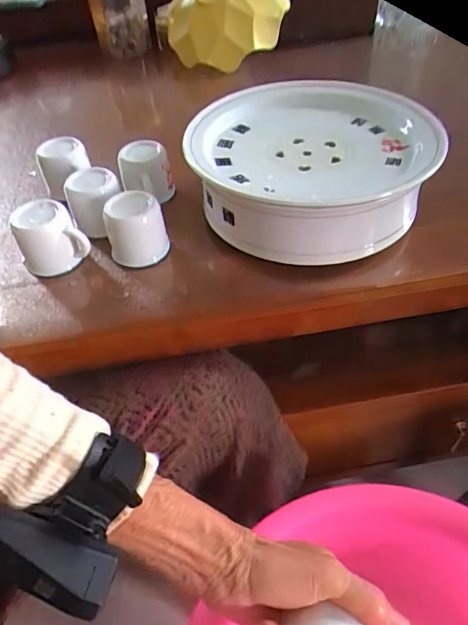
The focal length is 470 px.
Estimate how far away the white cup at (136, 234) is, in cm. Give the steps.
Edge pixels: (127, 191), (145, 268)
Real span: about 7.3 cm
Apparent span = sqrt((145 - 127)^2 + (268 - 191)^2) = 79 px
Distance = focal length * real span / apparent span = 470 * 7.3 / 79 = 43.4 cm
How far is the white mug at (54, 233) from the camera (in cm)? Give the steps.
Edge pixels: (31, 201), (67, 273)
Real span: about 7.4 cm
Apparent span = sqrt((67 - 31)^2 + (273 - 201)^2) = 80 px
Distance = focal length * real span / apparent span = 470 * 7.4 / 80 = 43.5 cm
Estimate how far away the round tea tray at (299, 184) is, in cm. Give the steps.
Edge pixels: (181, 148), (449, 148)
Real span: about 26.2 cm
Apparent span = 449 - 181 = 268 px
Distance = focal length * real span / apparent span = 470 * 26.2 / 268 = 45.9 cm
